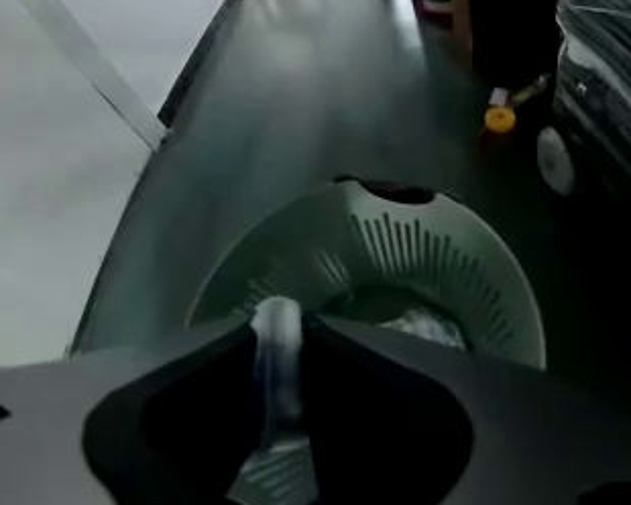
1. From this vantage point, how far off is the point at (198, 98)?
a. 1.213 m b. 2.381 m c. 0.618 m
a
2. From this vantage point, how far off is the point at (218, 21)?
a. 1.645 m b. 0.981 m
a
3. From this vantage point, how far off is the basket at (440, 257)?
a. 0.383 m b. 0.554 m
a
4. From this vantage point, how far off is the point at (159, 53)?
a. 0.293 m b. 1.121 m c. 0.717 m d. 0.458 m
b
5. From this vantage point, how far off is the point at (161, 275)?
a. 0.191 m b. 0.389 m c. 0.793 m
c
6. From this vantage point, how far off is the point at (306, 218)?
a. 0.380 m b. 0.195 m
a
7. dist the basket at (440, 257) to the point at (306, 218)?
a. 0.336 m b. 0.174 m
b
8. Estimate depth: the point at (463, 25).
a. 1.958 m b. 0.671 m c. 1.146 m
b
